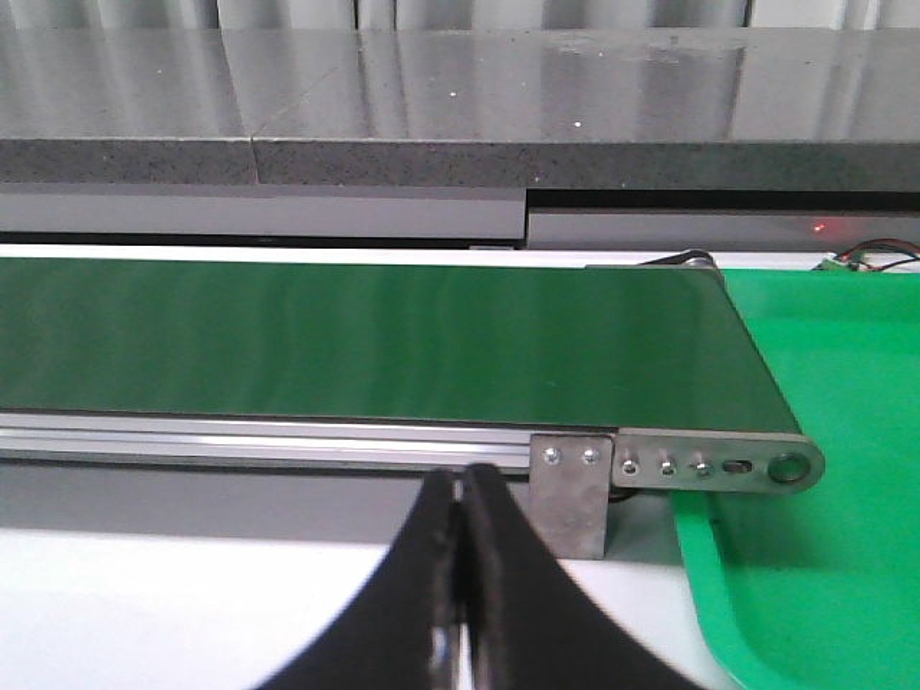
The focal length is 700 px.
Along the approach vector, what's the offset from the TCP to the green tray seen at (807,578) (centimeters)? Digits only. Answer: 14
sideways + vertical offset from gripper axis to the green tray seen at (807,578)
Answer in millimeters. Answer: 145 right, 132 down
